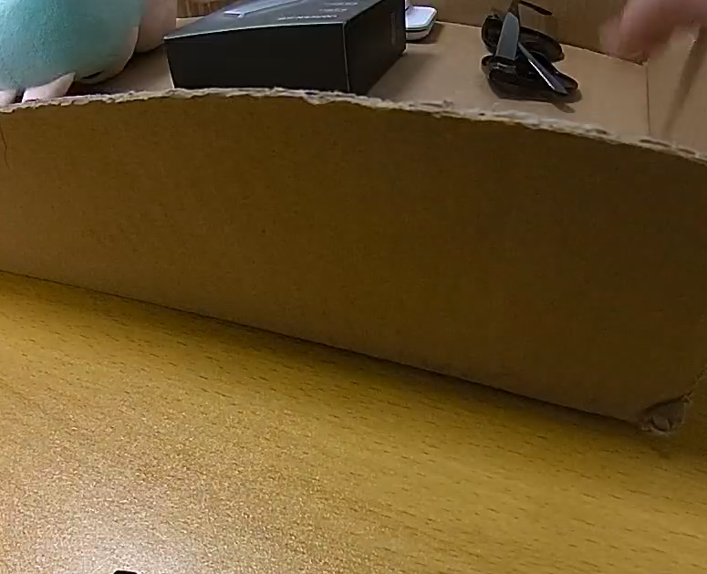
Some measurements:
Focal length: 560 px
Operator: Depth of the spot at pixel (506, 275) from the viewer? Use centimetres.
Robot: 10.0 centimetres or so.
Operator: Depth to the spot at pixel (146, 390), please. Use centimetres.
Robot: Its depth is about 13.4 centimetres.
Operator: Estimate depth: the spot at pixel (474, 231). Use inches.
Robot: Depth: 3.8 inches.
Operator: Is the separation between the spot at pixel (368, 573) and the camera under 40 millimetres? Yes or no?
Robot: No
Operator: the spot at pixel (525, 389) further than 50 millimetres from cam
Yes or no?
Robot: Yes
